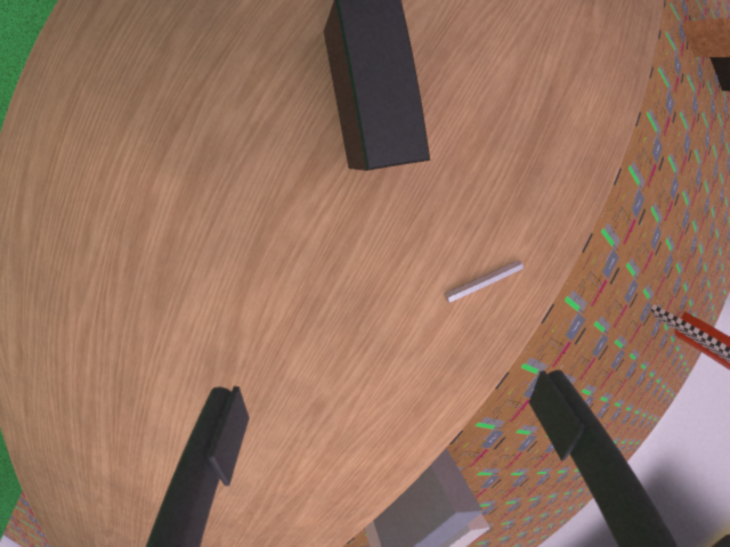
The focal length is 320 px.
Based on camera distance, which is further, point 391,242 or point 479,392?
point 479,392

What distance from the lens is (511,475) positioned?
1582 mm

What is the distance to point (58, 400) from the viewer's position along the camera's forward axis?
19.9 centimetres

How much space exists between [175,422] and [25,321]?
16.9 cm

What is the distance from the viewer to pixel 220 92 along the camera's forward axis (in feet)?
0.545

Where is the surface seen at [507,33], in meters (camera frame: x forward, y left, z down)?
(0.189, -0.112, -0.189)

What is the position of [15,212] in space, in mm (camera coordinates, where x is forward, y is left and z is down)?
(143, 273, -48)

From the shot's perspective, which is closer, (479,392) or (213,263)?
(213,263)

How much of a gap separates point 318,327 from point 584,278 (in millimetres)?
1317

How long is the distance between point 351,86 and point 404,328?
18.0 cm

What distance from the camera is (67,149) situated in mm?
146

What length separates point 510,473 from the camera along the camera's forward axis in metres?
1.564

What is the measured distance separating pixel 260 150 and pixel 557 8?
11.42 inches

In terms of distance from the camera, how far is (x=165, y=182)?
17.6 cm

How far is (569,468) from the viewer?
1870mm

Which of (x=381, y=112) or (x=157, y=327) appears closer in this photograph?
(x=381, y=112)

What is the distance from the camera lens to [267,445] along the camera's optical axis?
264mm

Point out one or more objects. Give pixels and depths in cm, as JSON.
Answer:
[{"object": "block", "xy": [375, 84], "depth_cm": 14.0}]
